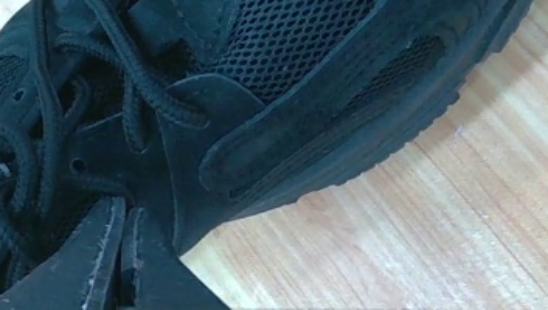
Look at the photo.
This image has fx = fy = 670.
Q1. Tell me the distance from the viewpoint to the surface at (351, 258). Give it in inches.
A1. 8.4

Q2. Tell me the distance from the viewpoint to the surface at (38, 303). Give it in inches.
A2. 3.4

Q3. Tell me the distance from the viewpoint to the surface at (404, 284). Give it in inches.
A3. 8.2

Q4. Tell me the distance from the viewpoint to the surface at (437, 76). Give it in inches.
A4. 6.6

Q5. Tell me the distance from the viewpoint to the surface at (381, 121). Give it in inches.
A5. 6.7

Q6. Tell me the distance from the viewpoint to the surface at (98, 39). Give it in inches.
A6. 6.0

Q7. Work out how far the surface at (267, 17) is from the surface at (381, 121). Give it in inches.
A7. 1.8

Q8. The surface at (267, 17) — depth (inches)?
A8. 5.5

